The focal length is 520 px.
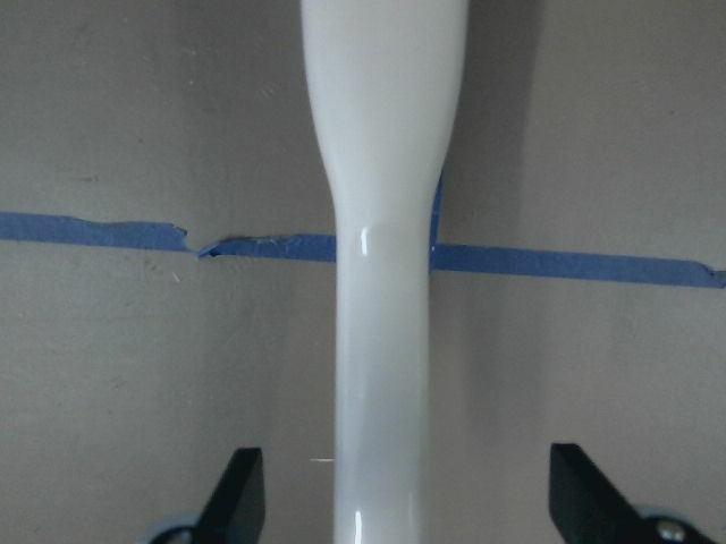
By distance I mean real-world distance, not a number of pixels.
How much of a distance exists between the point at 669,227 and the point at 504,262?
6.1 cm

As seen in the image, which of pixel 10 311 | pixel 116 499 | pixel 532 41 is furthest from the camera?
pixel 116 499

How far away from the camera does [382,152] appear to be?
0.12 metres

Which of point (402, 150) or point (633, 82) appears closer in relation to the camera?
point (402, 150)

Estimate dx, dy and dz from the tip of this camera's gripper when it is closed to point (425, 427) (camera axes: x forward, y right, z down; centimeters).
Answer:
(-3.0, 0.3, -2.1)

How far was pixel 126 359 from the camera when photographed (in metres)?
0.20

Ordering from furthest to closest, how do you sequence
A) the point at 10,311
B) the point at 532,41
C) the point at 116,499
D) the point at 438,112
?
1. the point at 116,499
2. the point at 10,311
3. the point at 532,41
4. the point at 438,112

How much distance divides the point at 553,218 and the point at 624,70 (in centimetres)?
5.3

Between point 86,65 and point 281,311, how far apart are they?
104 mm

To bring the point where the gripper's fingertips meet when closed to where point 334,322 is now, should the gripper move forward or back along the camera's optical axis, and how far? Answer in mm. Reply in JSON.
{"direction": "forward", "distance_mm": 37}

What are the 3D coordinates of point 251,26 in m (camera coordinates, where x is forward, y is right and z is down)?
(0.165, -0.037, -0.076)

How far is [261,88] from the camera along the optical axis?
0.17 m

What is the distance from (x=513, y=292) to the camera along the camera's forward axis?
195 mm

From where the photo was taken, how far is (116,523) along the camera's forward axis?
223mm

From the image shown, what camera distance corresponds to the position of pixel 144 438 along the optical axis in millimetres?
211

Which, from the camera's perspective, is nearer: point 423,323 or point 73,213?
point 423,323

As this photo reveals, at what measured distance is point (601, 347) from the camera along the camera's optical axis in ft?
0.67

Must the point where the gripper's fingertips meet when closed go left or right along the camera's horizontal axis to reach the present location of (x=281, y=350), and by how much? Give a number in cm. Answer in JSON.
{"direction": "left", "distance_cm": 4.4}

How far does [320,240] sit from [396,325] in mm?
74

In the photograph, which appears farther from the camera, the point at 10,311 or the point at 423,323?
the point at 10,311

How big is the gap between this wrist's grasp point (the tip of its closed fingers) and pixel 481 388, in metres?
0.06

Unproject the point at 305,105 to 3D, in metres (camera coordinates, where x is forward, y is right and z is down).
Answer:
(0.173, -0.021, -0.054)

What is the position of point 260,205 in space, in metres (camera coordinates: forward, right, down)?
(0.183, -0.038, -0.022)

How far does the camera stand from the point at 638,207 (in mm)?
186

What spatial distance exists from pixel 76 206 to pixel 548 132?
0.16 meters

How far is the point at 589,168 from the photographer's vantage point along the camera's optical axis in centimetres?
18.1

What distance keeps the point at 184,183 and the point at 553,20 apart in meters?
0.13
